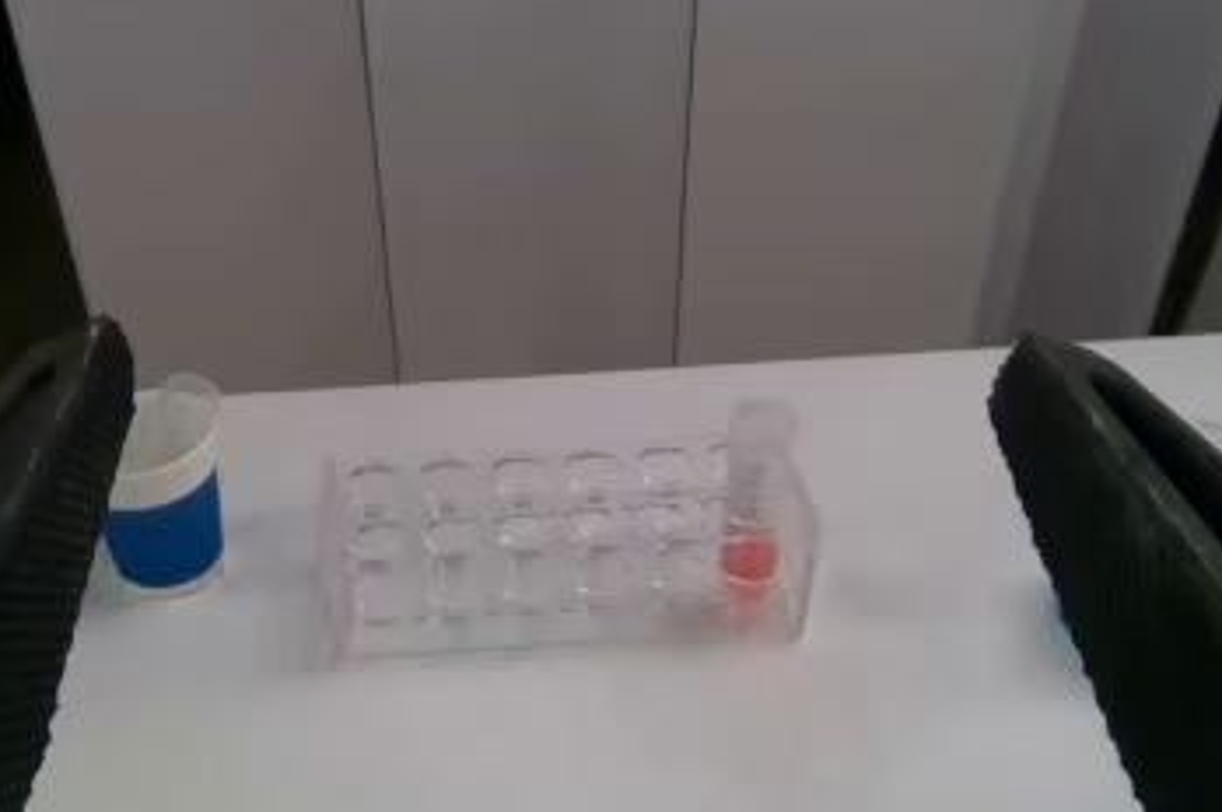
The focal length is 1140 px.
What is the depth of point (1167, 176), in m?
1.315
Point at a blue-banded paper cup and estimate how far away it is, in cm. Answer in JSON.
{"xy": [162, 523], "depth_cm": 57.5}
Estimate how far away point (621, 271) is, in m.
1.526
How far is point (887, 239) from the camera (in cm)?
131.1
